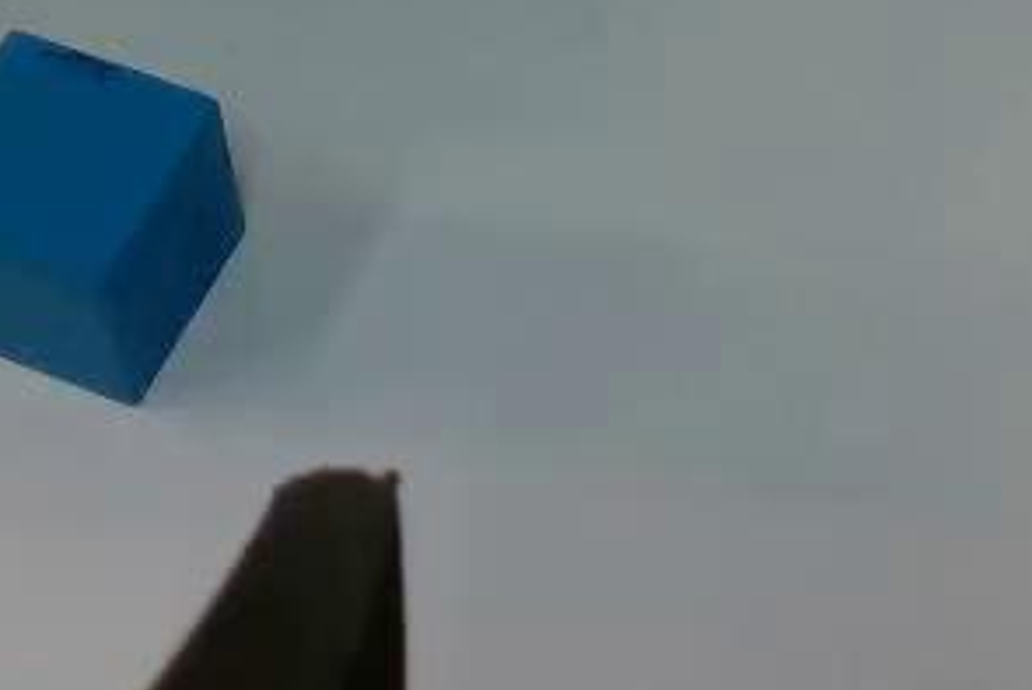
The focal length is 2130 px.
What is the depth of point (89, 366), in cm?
43.6
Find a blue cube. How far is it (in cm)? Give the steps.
Location: (64, 222)
Edges: (9, 359), (119, 67)
Size in the image = sqrt((119 - 9)^2 + (359 - 67)^2) = 312 px
Real size: about 6.5 cm
Depth = focal length * real size / size in the image = 2130 * 6.5 / 312 = 44.4 cm
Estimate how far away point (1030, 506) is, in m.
0.420
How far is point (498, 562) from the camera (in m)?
0.416
